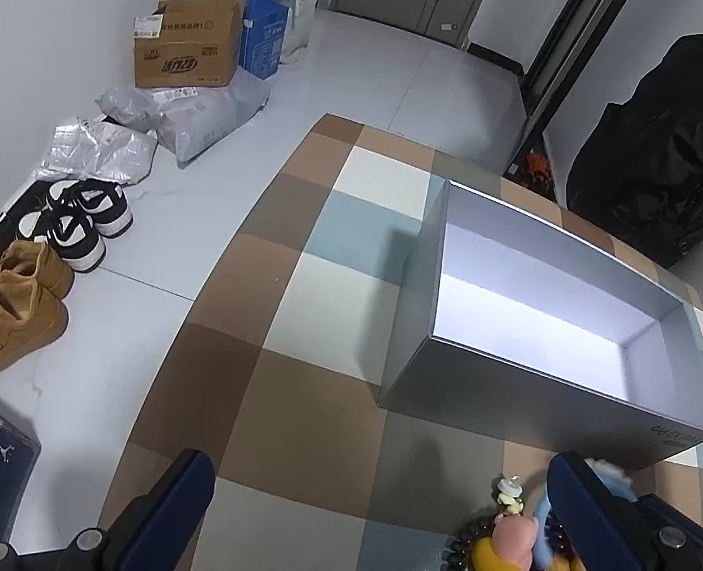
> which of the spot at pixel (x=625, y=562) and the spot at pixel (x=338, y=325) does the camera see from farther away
spot at pixel (x=338, y=325)
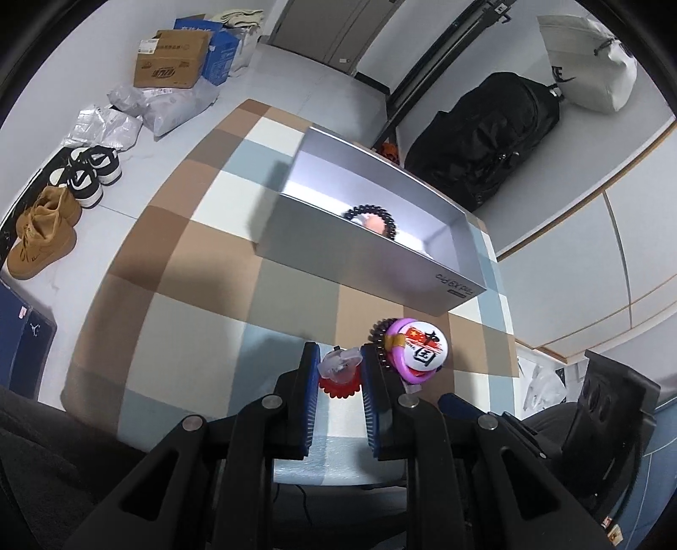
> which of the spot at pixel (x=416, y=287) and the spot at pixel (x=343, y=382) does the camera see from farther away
spot at pixel (x=416, y=287)
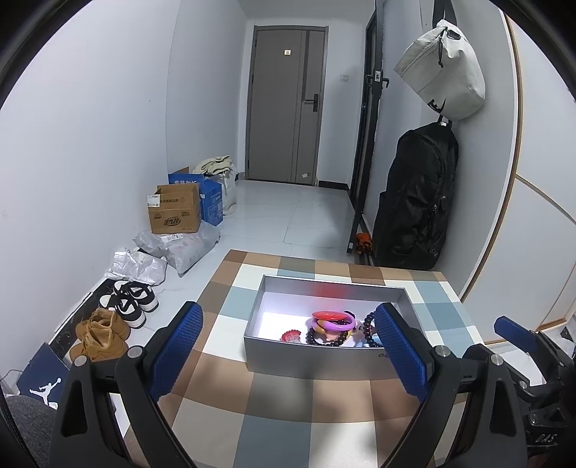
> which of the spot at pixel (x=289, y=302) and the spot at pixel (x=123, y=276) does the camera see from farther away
spot at pixel (x=123, y=276)
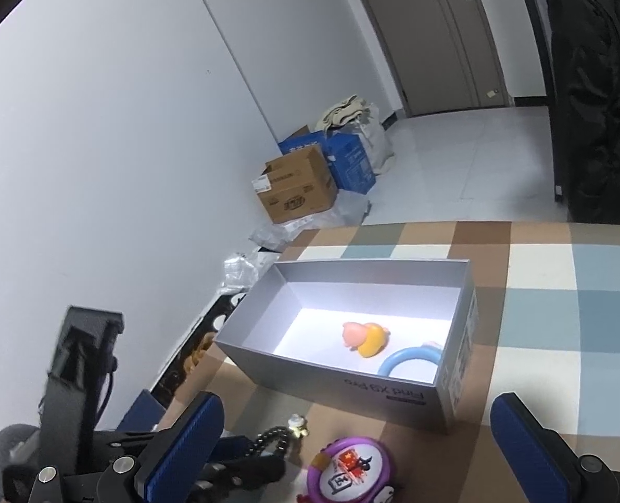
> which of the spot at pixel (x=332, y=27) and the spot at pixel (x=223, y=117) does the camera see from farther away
spot at pixel (x=332, y=27)
